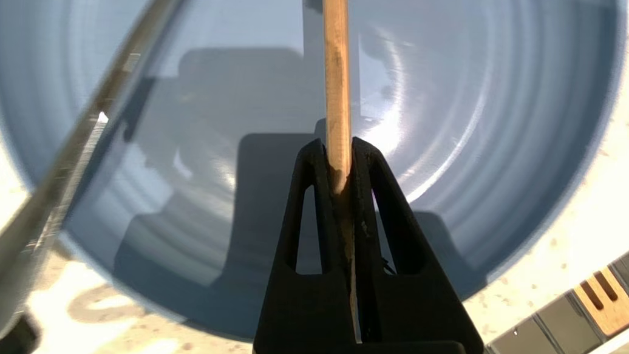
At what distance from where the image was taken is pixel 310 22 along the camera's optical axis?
0.463 ft

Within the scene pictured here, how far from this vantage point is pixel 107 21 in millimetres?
142

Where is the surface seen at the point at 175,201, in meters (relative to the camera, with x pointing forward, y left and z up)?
(0.146, 0.052, -0.009)

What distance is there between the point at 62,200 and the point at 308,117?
0.090 m

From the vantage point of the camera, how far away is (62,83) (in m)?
0.138

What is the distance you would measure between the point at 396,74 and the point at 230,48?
62 mm

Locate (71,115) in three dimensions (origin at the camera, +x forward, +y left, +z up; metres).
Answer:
(0.140, 0.089, 0.023)

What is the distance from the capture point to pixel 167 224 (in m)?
0.144

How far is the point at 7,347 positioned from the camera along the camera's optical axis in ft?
0.507

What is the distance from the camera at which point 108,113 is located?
14.3 cm

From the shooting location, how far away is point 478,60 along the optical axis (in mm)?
138

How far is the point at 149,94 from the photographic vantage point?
145 millimetres

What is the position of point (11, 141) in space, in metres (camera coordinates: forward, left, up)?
(0.123, 0.098, 0.011)

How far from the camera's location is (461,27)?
138mm

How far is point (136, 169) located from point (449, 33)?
125 millimetres

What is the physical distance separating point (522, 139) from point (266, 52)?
0.095 metres

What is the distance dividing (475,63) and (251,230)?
101 mm

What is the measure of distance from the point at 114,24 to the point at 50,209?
0.232 ft
